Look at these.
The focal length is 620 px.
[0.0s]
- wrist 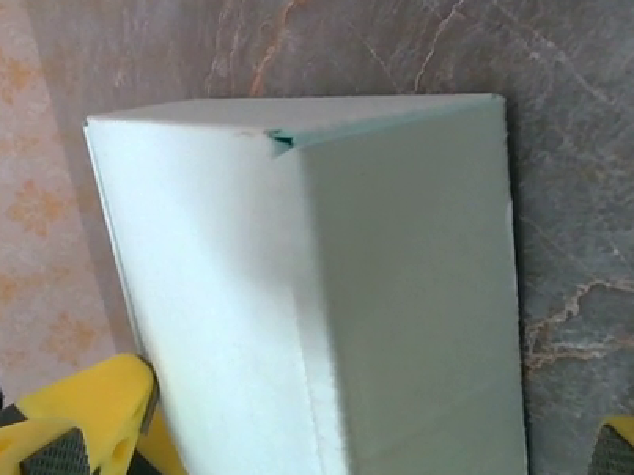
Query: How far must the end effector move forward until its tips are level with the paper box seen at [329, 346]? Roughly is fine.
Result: around 8 millimeters
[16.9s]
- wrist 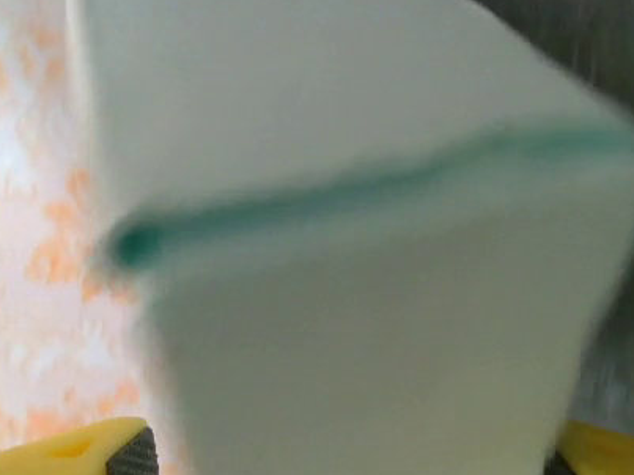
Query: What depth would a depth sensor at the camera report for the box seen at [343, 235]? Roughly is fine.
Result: around 51 millimeters
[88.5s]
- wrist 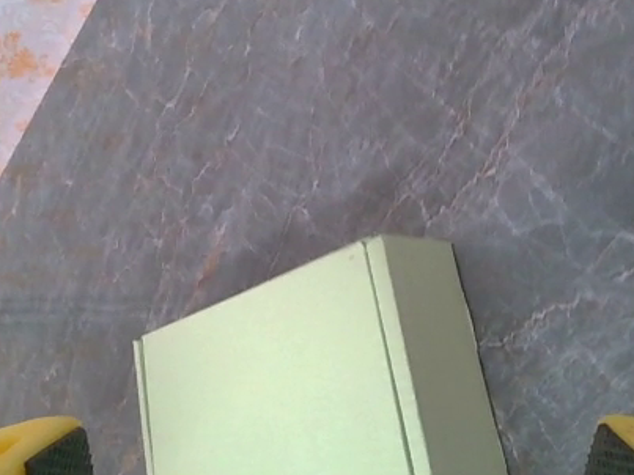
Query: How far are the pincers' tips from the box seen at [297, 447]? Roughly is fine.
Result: around 116 millimeters
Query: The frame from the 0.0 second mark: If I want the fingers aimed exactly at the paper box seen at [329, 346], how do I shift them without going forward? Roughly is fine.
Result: left 1 millimeter, up 13 millimeters
